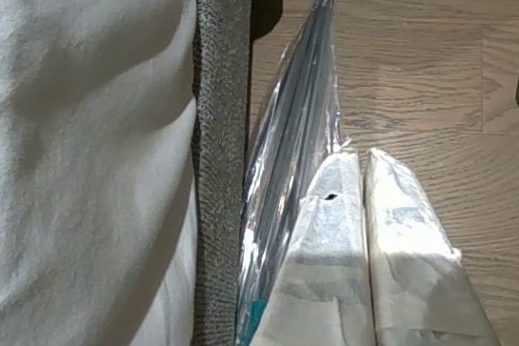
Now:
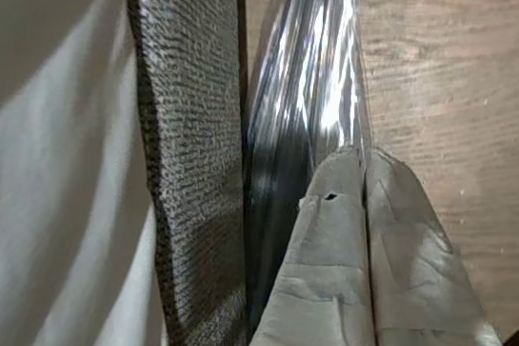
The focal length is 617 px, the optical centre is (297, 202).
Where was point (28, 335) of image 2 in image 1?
[145, 52]
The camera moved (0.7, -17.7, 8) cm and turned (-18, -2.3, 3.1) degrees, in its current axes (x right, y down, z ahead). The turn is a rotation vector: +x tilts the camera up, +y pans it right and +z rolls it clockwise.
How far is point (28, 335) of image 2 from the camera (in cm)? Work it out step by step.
Match in image 1: (145, 52)
Lens distortion: small
Corrected for the turn = (145, 52) rotated by (18, 2.3, -3.1) degrees = (138, -166)
Shift in y = -166 - 335 = -501 px
Pixels from centre = -166 - 202 = -368 px
Depth = (focal length * move down - pixels from centre * move ahead) / shift = (617 * (-17.7) - (-368) * 8) / (-501) = (-10920.9 - (-2944)) / (-501) = -7976.9 / (-501) = 15.9 cm
